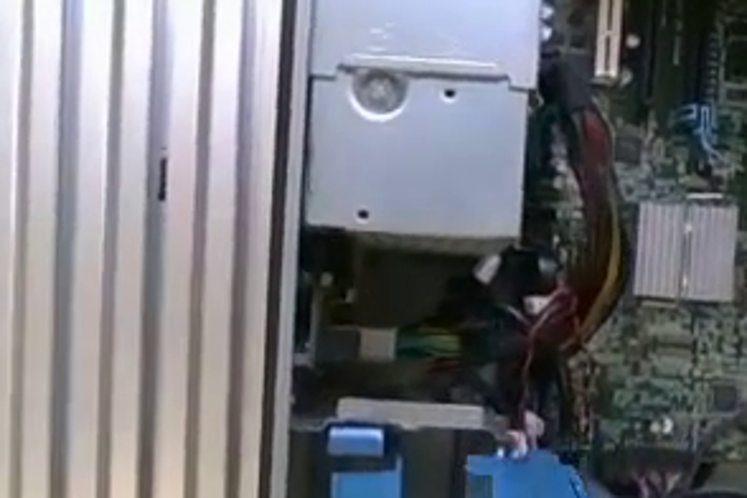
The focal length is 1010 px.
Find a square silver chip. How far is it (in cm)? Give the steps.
Position in the image: (684, 237)
Edge pixels: (683, 301), (688, 204)
Apparent size = sqrt((688 - 683)^2 + (301 - 204)^2) = 97 px
Real size: about 4.2 cm
Depth = focal length * real size / apparent size = 1010 * 4.2 / 97 = 43.7 cm
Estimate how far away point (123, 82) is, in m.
0.452
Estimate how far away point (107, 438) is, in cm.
46.1
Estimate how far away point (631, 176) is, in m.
0.446
